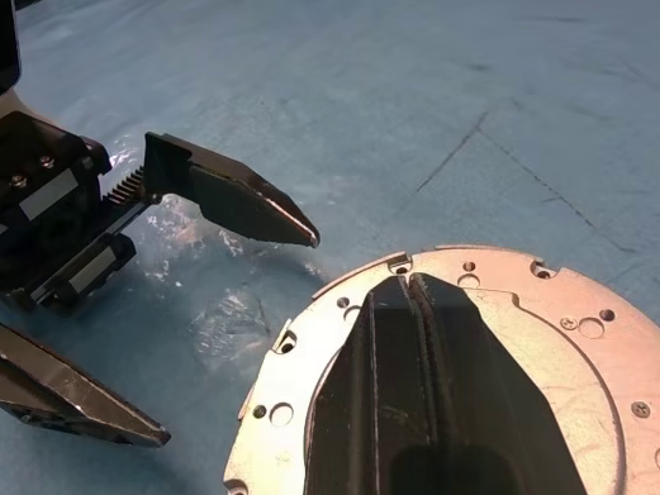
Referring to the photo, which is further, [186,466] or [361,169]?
[361,169]

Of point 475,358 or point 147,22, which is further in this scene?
point 147,22

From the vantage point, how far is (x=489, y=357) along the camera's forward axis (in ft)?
0.237

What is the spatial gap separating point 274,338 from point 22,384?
0.247ft

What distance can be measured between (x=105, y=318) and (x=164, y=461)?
70 millimetres

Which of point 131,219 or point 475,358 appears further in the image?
point 131,219

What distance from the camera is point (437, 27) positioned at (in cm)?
31.0

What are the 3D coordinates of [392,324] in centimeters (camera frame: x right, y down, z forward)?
(0.9, 1.2, 7.5)

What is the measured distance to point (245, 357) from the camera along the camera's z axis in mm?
171

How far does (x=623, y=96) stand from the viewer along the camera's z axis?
228 millimetres

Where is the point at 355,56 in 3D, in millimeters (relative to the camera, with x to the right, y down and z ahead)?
(16, -118, 305)

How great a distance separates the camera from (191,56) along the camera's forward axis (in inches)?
13.89

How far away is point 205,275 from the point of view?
0.661 ft

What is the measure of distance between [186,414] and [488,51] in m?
0.244

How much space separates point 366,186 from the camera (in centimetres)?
22.3

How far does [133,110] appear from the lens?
31.4cm

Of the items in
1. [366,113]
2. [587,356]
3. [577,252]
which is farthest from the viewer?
[366,113]

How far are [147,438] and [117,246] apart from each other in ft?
0.265

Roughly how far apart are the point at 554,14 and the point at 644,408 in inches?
10.61

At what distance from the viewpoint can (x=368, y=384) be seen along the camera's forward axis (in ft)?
0.218

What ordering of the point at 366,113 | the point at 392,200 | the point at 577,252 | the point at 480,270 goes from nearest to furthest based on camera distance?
1. the point at 480,270
2. the point at 577,252
3. the point at 392,200
4. the point at 366,113

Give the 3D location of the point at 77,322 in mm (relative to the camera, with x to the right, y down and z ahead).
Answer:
(-98, 29, 199)

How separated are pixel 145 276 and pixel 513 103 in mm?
189
